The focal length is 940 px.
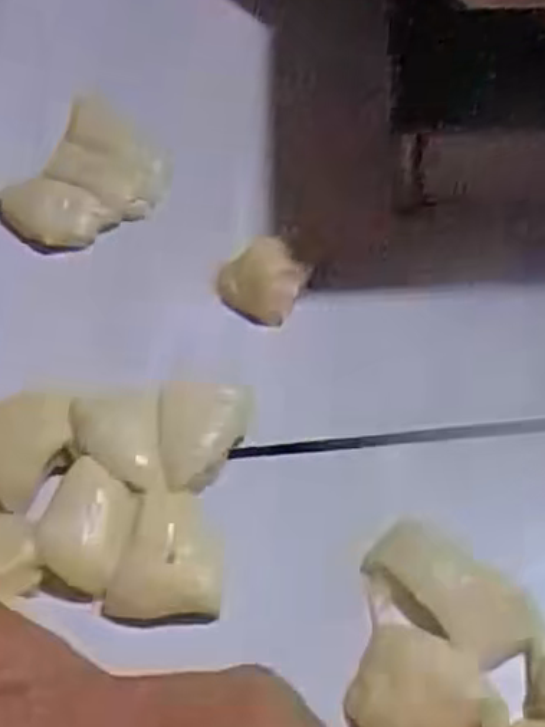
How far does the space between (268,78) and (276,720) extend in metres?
0.306

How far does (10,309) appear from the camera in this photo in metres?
0.640

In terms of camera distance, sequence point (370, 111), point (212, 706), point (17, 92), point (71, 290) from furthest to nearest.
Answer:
point (71, 290), point (17, 92), point (370, 111), point (212, 706)

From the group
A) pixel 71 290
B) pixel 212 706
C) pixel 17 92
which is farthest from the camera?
pixel 71 290

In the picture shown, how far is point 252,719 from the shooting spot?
0.866ft

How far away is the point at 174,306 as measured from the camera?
24.59 inches

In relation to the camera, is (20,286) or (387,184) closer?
(387,184)

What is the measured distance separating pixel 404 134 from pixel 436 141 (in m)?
0.017

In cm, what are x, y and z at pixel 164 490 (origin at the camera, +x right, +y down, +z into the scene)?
(-4.0, 4.7, 36.1)

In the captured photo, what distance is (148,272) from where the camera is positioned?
606mm

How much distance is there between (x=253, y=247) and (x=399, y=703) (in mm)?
197

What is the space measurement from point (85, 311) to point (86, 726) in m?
0.399

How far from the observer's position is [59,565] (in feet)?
1.143

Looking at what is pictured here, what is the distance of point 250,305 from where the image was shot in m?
0.414

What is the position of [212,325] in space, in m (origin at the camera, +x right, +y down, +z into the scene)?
(-0.040, -0.026, 0.632)

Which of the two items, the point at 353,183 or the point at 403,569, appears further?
the point at 353,183

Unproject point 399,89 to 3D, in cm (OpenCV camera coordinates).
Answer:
(5.7, -12.4, 41.5)

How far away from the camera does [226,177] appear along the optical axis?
53.4cm

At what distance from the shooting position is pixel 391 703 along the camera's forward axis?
31.1 centimetres

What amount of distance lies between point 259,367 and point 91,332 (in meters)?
0.117

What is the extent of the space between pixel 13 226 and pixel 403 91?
0.195 meters

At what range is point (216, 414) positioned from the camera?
367 millimetres

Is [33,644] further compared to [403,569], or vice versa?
[403,569]
